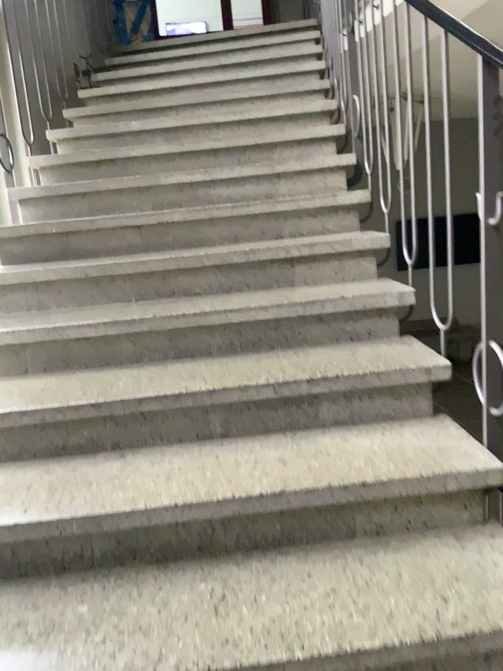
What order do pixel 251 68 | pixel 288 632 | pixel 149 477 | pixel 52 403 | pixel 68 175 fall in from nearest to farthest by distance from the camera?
1. pixel 288 632
2. pixel 149 477
3. pixel 52 403
4. pixel 68 175
5. pixel 251 68

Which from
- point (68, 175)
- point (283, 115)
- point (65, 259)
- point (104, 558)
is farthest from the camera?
point (283, 115)

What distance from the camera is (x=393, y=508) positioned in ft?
4.25

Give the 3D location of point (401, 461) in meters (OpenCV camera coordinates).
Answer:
(0.37, 0.32, 1.36)

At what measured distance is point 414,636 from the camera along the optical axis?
101 cm

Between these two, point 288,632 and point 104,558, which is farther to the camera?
point 104,558

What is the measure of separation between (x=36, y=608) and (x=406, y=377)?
1.05m

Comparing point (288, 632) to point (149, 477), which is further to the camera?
point (149, 477)

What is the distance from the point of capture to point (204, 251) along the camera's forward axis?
6.79 feet

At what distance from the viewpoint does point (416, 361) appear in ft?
5.20

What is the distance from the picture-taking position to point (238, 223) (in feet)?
7.69

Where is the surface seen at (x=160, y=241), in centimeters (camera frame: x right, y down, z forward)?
(-37, -36, 229)

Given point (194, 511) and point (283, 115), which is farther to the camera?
point (283, 115)

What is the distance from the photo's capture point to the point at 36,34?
118 inches

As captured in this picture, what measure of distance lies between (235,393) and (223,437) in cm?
14

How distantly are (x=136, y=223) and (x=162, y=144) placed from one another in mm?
839

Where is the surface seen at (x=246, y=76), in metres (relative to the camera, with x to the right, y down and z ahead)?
(-0.03, -1.67, 3.69)

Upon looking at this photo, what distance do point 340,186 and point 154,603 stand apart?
1.96 metres

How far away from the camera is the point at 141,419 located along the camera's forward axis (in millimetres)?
1528

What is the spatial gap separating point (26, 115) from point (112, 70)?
1551 mm

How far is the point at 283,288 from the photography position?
1.97m

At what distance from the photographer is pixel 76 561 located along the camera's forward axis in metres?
1.29

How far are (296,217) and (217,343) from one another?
2.61 ft
